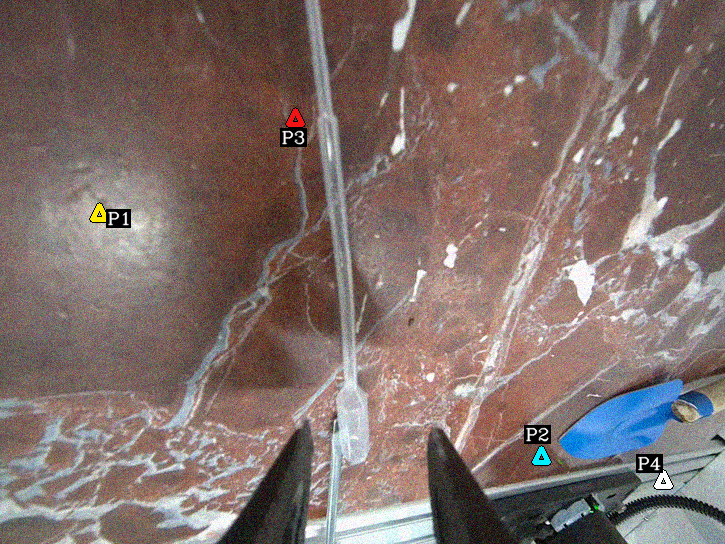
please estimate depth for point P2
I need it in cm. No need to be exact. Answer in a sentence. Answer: The camera depth at point P2 is 21 centimeters.
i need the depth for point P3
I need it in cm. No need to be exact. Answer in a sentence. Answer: Relative to the camera, point P3 sits at a depth of 7 centimeters.
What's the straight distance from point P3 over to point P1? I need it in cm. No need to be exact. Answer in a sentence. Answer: As the crow flies, point P3 to point P1 is 5 centimeters.
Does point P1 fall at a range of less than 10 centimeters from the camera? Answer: Yes
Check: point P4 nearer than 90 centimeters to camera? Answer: Yes
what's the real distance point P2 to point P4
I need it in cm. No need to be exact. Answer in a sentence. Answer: The segment joining point P2 and point P4 has a length of 31 centimeters.
